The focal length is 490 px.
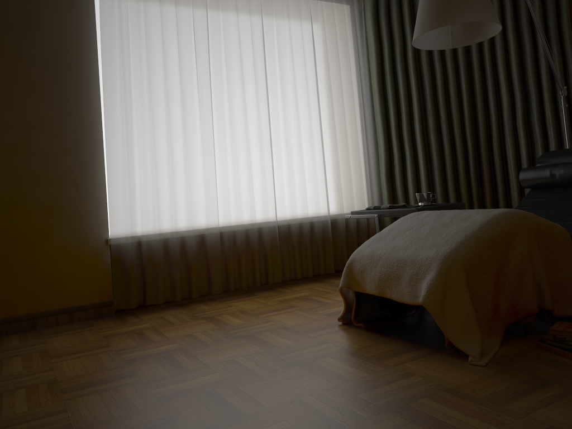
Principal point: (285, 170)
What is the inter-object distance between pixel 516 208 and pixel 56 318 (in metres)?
2.81

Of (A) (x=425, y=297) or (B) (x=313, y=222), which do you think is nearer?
(A) (x=425, y=297)

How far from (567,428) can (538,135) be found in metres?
2.91

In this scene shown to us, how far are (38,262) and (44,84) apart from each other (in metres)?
1.07

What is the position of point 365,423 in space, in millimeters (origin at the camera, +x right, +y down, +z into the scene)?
(218, 699, 1359)

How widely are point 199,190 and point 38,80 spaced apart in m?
1.19

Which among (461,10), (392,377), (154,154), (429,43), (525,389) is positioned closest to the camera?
(525,389)

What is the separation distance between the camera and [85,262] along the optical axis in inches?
119

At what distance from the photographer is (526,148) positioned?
3755mm

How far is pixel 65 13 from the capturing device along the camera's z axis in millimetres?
3086

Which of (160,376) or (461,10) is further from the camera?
(461,10)

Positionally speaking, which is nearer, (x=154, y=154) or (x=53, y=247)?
(x=53, y=247)

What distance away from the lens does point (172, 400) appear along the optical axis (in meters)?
1.64

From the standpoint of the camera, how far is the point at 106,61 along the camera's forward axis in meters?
3.10

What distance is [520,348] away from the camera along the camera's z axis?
186 centimetres

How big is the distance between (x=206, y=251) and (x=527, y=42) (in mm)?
2871

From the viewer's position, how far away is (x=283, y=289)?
3486 millimetres

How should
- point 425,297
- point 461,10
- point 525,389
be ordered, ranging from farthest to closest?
point 461,10
point 425,297
point 525,389

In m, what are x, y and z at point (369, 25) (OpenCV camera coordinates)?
(0.69, -1.19, 4.08)

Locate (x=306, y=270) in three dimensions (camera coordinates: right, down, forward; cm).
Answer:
(15, 75, 369)

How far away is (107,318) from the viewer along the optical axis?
2.99 metres

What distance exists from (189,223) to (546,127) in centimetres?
273

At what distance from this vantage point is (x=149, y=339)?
2421mm
